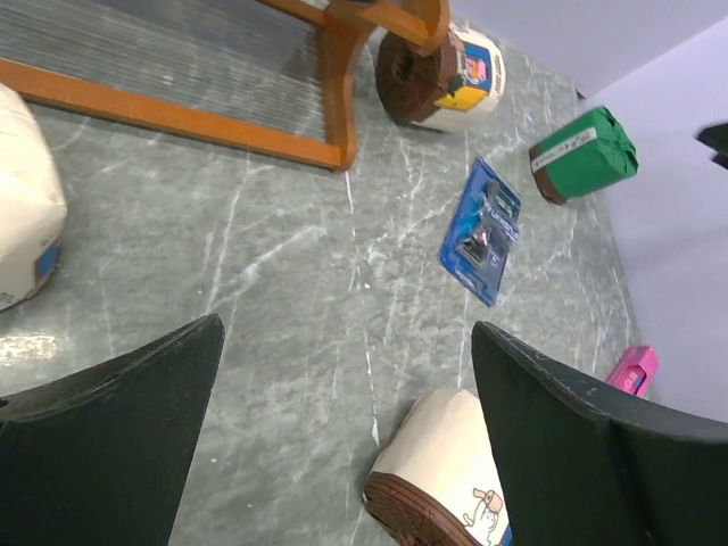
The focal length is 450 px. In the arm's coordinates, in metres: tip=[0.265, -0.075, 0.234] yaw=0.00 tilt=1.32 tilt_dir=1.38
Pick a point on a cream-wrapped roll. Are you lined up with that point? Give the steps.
Cream-wrapped roll: at (31, 193)
Spot straight below the gripper: (176, 391)
Offset right in the image ≈ -0.103 m
Offset up in the image ≈ 0.069 m
Image right, in the arm's axes = (cos(yaw), sin(yaw)) = (cos(0.00), sin(0.00)) = (1.000, 0.000)
Image up, in the arm's axes = (-sin(yaw), cos(yaw)) = (0.000, 1.000)
Move = offset right × image right + offset up × image up = -0.103 × (1.000, 0.000) + 0.069 × (0.000, 1.000) = (-0.103, 0.069) m
Target = tip + move = (0.265, -0.075) + (-0.103, 0.069) = (0.162, -0.006) m
Distance to move = √((-0.103)² + 0.069²) = 0.124 m
Lined up (within 0.02 m)? 0.124 ≥ 0.02, so no
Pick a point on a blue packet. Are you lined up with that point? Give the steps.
Blue packet: at (481, 236)
Spot straight below the gripper: (176, 391)
Offset right in the image ≈ 0.326 m
Offset up in the image ≈ 0.212 m
Image right, in the arm's axes = (cos(yaw), sin(yaw)) = (cos(0.00), sin(0.00)) = (1.000, 0.000)
Image up, in the arm's axes = (-sin(yaw), cos(yaw)) = (0.000, 1.000)
Move = offset right × image right + offset up × image up = 0.326 × (1.000, 0.000) + 0.212 × (0.000, 1.000) = (0.326, 0.212) m
Target = tip + move = (0.265, -0.075) + (0.326, 0.212) = (0.591, 0.137) m
Distance to move = √(0.326² + 0.212²) = 0.389 m
Lined up (within 0.02 m)? 0.389 ≥ 0.02, so no
